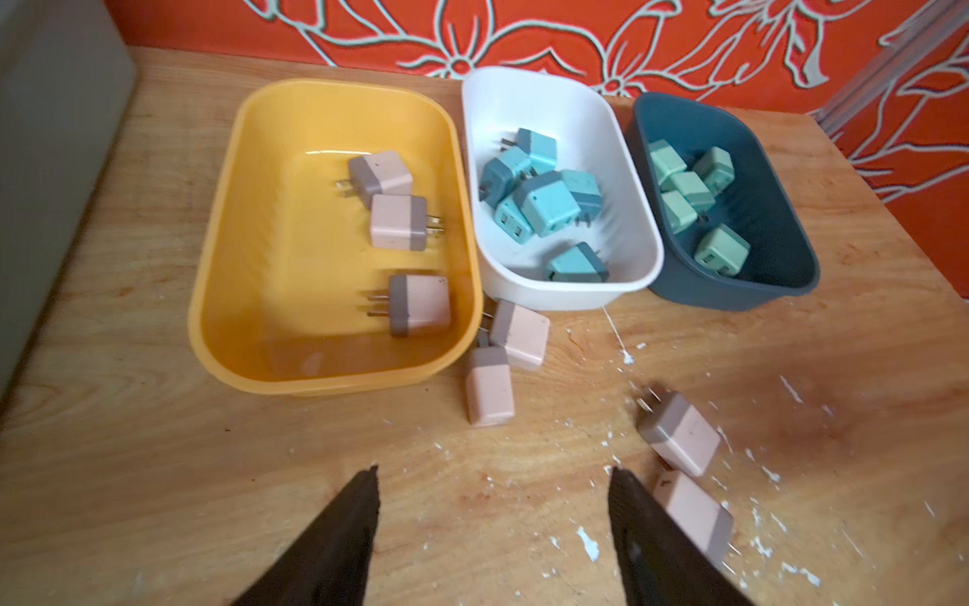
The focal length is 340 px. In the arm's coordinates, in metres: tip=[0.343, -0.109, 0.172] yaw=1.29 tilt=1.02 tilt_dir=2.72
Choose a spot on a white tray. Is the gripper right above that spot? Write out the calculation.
White tray: pixel (571, 301)
Spot straight below the gripper: (440, 499)
Offset right in the picture ≈ 0.094 m
Offset up in the picture ≈ 0.129 m
Picture right, in the arm's axes = (cos(yaw), sin(yaw)) = (cos(1.29), sin(1.29)) = (0.277, 0.961)
Picture up, in the arm's axes = (-sin(yaw), cos(yaw)) = (-0.961, 0.277)
Move = offset right · picture right + offset up · picture up = 0.094 · (0.277, 0.961) + 0.129 · (-0.961, 0.277) = (-0.098, 0.126) m
Goal = tip + move = (0.343, -0.109) + (-0.098, 0.126) = (0.245, 0.017) m
Length of the move = √((-0.098)² + 0.126²) = 0.160 m
Lined up (within 0.02 m)? 0.160 ≥ 0.02, so no
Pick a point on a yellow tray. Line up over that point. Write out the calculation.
Yellow tray: pixel (201, 294)
Spot straight below the gripper: (440, 499)
Offset right in the picture ≈ -0.145 m
Offset up in the picture ≈ 0.090 m
Picture right, in the arm's axes = (cos(yaw), sin(yaw)) = (cos(1.29), sin(1.29)) = (0.277, 0.961)
Picture up, in the arm's axes = (-sin(yaw), cos(yaw)) = (-0.961, 0.277)
Move = offset right · picture right + offset up · picture up = -0.145 · (0.277, 0.961) + 0.090 · (-0.961, 0.277) = (-0.127, -0.114) m
Goal = tip + move = (0.343, -0.109) + (-0.127, -0.114) = (0.216, -0.223) m
Length of the move = √((-0.127)² + (-0.114)²) = 0.171 m
Lined up before the move (within 0.02 m)? 0.171 ≥ 0.02, so no
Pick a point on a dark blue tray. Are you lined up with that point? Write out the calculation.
Dark blue tray: pixel (734, 299)
Spot straight below the gripper: (440, 499)
Offset right in the picture ≈ 0.256 m
Offset up in the picture ≈ 0.148 m
Picture right, in the arm's axes = (cos(yaw), sin(yaw)) = (cos(1.29), sin(1.29)) = (0.277, 0.961)
Picture up, in the arm's axes = (-sin(yaw), cos(yaw)) = (-0.961, 0.277)
Move = offset right · picture right + offset up · picture up = 0.256 · (0.277, 0.961) + 0.148 · (-0.961, 0.277) = (-0.071, 0.287) m
Goal = tip + move = (0.343, -0.109) + (-0.071, 0.287) = (0.272, 0.178) m
Length of the move = √((-0.071)² + 0.287²) = 0.296 m
Lined up (within 0.02 m)? 0.296 ≥ 0.02, so no
